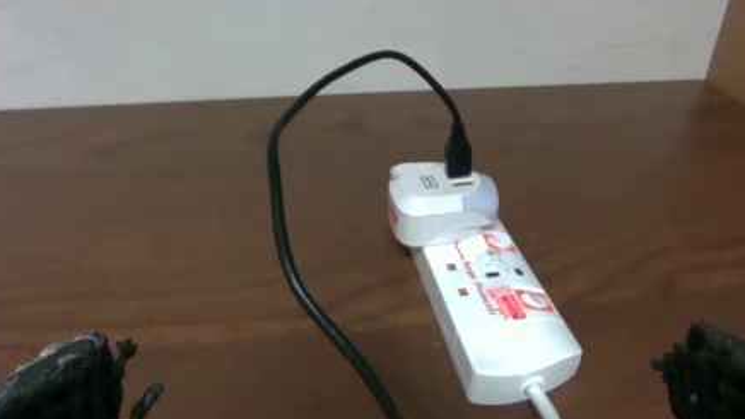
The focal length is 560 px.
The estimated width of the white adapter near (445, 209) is seventy millimetres.
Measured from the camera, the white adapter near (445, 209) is three hundred forty-eight millimetres away.
